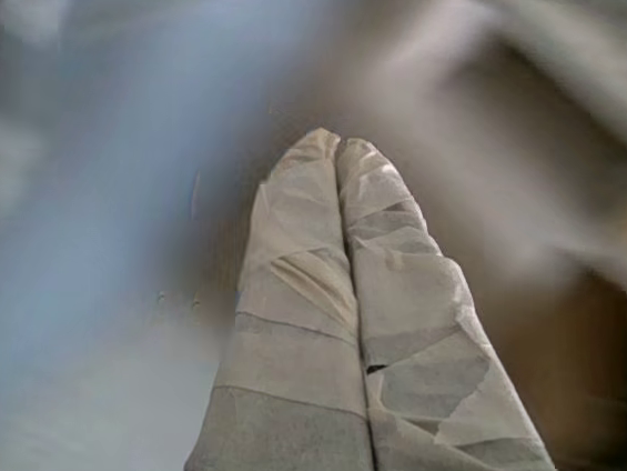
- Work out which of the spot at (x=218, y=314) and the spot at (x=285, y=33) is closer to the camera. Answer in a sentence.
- Of the spot at (x=218, y=314) and the spot at (x=285, y=33), the camera is closer to the spot at (x=285, y=33).
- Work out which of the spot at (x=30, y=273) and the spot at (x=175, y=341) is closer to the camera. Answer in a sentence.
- Of the spot at (x=30, y=273) and the spot at (x=175, y=341), the camera is closer to the spot at (x=30, y=273).
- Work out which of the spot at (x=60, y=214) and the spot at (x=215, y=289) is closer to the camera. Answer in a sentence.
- Of the spot at (x=60, y=214) and the spot at (x=215, y=289), the camera is closer to the spot at (x=60, y=214).
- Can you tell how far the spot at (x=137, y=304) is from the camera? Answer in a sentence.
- The estimated depth of the spot at (x=137, y=304) from the camera is 1.22m.
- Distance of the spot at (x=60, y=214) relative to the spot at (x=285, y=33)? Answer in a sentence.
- The distance of the spot at (x=285, y=33) from the spot at (x=60, y=214) is about 0.35m.
